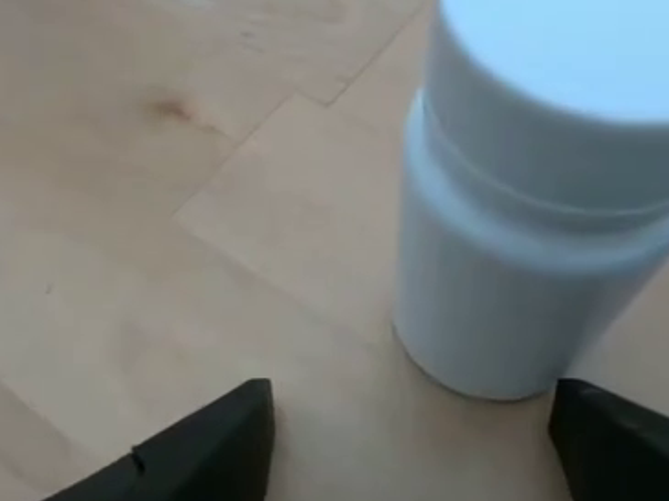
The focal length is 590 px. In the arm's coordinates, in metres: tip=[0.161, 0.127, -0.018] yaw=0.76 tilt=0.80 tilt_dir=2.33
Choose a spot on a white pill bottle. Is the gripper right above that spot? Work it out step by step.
White pill bottle: pixel (572, 188)
Where the gripper would land: (410, 401)
Offset right in the picture ≈ 0.009 m
Offset up in the picture ≈ 0.004 m
Picture right, in the arm's axes = (cos(yaw), sin(yaw)) = (cos(0.76), sin(0.76)) = (0.725, 0.689)
Picture up, in the arm's axes = (-sin(yaw), cos(yaw)) = (-0.689, 0.725)
Move = offset right × picture right + offset up × picture up = 0.009 × (0.725, 0.689) + 0.004 × (-0.689, 0.725) = (0.004, 0.009) m
Target = tip + move = (0.161, 0.127) + (0.004, 0.009) = (0.165, 0.136) m
Distance to move = √(0.004² + 0.009²) = 0.010 m
Lined up (within 0.02 m)? 0.010 < 0.02, so yes
